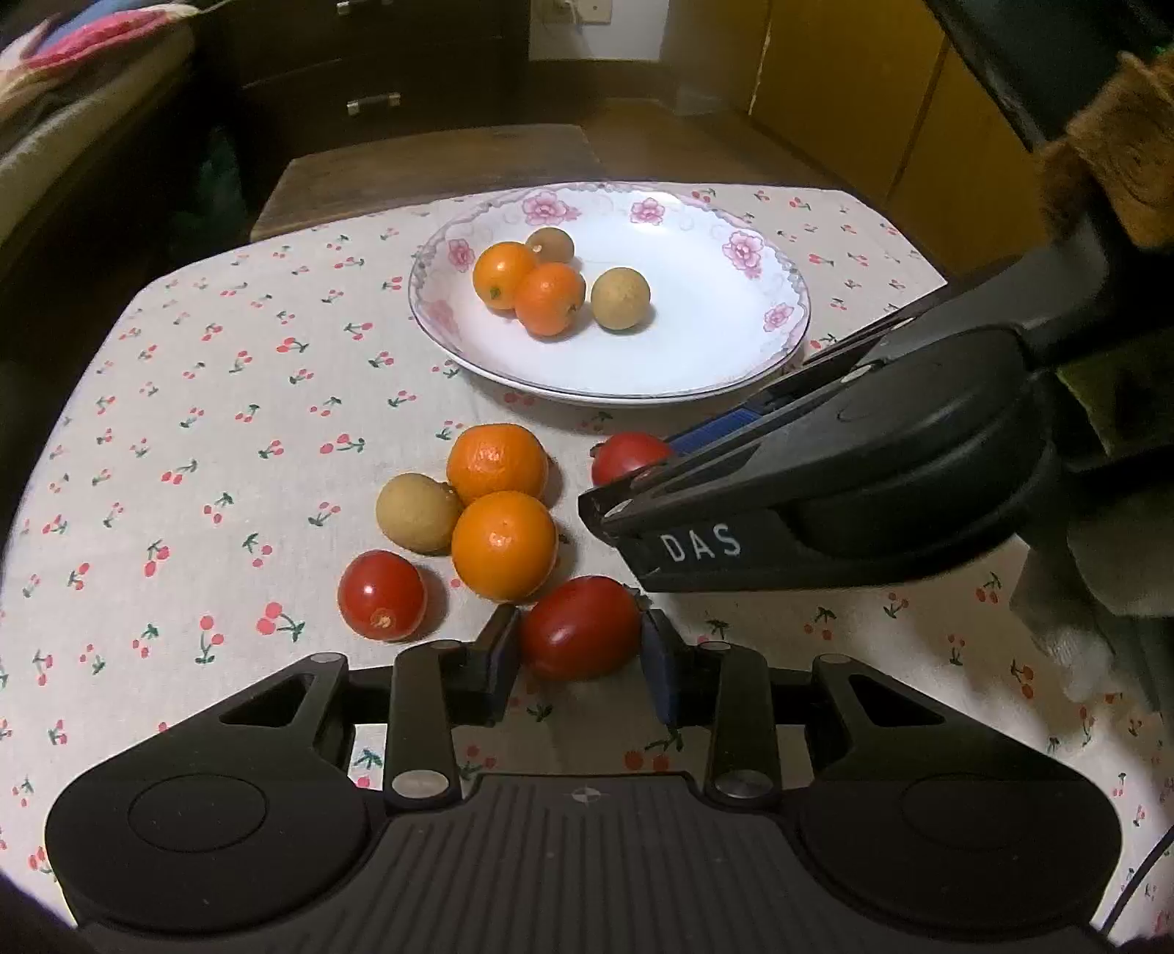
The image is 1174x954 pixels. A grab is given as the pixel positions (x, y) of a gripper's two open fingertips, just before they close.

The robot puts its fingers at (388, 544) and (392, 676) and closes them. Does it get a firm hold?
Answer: No

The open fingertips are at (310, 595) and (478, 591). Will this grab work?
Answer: Yes

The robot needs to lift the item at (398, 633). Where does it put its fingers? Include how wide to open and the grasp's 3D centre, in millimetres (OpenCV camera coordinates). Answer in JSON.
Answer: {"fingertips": [[345, 546], [445, 675]], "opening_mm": 59, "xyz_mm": [-62, 35, 166]}

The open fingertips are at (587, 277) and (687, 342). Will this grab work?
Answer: Yes

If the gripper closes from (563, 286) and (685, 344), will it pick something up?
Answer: No

